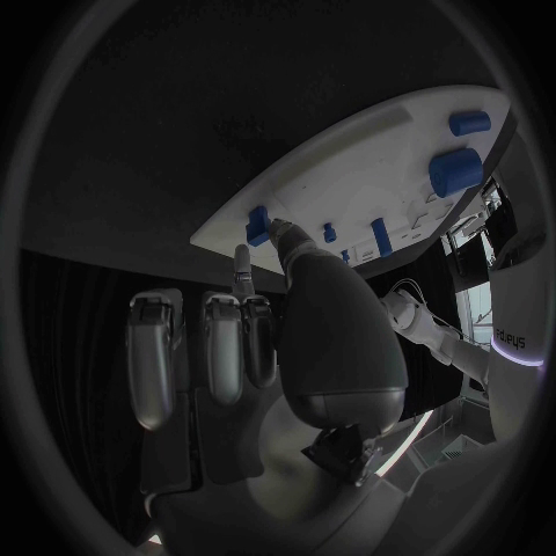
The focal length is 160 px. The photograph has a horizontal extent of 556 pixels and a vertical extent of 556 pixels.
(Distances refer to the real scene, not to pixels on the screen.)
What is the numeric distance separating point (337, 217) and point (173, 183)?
0.15 metres

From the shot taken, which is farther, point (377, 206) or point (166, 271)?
point (166, 271)

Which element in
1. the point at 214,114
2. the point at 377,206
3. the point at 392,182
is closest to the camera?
the point at 214,114

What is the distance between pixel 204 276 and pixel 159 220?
15.5 centimetres

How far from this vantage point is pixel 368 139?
72mm

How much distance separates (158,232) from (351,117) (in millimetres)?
193

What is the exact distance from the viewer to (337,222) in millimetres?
156

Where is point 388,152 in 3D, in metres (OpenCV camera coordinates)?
(0.080, -0.071, 0.078)

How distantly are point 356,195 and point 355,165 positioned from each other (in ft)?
0.11

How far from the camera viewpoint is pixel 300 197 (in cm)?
11.3

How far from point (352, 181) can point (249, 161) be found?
79 millimetres

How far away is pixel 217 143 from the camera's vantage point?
0.08 metres

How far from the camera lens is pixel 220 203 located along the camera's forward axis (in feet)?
0.43

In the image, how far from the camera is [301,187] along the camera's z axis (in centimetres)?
10.4

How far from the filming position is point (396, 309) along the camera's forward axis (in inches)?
14.75

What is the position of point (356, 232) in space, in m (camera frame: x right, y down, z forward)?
(0.107, -0.048, 0.185)

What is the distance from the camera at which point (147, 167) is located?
0.08m

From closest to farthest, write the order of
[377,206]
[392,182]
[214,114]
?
1. [214,114]
2. [392,182]
3. [377,206]

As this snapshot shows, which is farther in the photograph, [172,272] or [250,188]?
[172,272]

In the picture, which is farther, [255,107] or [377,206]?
[377,206]

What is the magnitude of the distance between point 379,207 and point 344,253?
14.4 cm

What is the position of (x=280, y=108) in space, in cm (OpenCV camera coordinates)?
(0.4, -8.0, 7.1)

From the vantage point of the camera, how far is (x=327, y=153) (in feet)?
0.28
